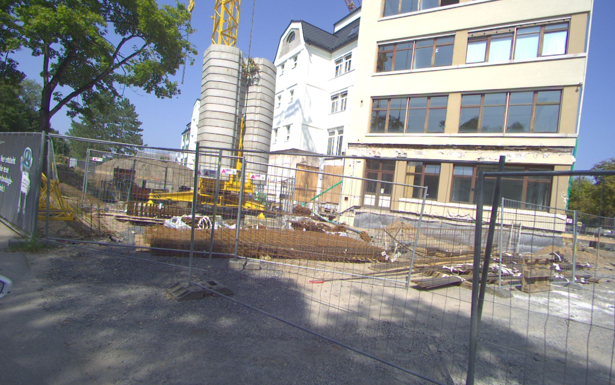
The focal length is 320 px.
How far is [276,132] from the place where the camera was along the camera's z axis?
127 ft

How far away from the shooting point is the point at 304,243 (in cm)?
791

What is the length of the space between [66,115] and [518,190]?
33275mm

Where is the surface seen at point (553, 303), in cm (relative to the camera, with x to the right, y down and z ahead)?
(502, 201, 648)

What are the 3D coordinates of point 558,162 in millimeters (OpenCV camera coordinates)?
(13656, -2044, 17277)

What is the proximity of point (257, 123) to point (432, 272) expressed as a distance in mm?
8886

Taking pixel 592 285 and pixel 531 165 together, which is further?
pixel 531 165

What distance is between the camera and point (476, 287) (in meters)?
6.87

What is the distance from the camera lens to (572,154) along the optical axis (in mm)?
16997

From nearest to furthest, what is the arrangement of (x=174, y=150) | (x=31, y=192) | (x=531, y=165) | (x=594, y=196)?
1. (x=174, y=150)
2. (x=31, y=192)
3. (x=531, y=165)
4. (x=594, y=196)

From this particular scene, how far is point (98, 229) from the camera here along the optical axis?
7817 mm

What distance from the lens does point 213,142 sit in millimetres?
12213

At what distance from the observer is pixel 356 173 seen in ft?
75.6

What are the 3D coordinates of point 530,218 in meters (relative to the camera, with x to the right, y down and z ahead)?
(12.48, 0.91, 17.82)

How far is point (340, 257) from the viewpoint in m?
8.07

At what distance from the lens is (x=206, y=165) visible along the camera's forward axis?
1221cm

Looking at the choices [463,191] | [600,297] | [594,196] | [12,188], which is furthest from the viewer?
[594,196]

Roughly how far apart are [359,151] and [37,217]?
1973cm

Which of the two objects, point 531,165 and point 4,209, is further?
point 531,165

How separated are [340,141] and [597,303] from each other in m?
32.0

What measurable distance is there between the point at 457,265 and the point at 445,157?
12275mm

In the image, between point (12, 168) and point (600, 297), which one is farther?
point (600, 297)

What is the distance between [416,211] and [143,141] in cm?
6192
